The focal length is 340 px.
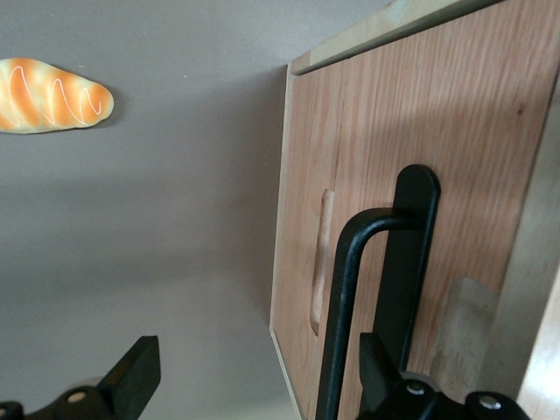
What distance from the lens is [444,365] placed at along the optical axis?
0.445 ft

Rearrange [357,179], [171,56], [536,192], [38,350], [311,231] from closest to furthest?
[536,192] → [357,179] → [311,231] → [171,56] → [38,350]

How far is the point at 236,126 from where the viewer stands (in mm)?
376

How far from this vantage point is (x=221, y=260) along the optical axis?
16.36 inches

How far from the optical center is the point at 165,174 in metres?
0.37

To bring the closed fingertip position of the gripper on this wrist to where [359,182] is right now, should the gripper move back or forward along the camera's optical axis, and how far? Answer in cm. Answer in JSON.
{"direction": "forward", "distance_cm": 4.5}

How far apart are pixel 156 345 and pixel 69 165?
0.930 ft

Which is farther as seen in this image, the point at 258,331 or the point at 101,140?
the point at 258,331

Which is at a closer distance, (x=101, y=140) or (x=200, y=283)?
(x=101, y=140)

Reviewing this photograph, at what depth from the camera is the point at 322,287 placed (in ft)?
0.90

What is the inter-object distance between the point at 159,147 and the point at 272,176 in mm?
129

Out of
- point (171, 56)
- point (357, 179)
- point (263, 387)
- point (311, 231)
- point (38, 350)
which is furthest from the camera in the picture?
point (263, 387)

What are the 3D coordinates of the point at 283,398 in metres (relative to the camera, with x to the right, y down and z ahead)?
(0.002, 0.272, 0.501)

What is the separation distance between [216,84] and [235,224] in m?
0.16

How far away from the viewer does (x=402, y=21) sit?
158 mm

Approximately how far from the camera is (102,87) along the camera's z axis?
0.32 m

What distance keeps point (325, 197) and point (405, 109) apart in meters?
0.12

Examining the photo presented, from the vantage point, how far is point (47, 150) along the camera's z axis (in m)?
0.34

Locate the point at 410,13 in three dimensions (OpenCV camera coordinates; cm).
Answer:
(5.7, -9.0, 15.1)

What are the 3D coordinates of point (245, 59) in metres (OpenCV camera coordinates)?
(-0.040, -0.165, 0.359)

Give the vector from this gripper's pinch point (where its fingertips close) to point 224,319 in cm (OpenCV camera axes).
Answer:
(-6.3, 8.3, 27.7)

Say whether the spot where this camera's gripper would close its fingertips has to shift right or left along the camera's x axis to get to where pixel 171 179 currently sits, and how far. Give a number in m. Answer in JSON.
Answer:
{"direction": "left", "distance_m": 0.111}

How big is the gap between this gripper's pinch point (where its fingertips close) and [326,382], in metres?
0.05

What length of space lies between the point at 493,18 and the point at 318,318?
0.23m

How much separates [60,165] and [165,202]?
0.11m

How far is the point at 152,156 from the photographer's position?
36.4 centimetres
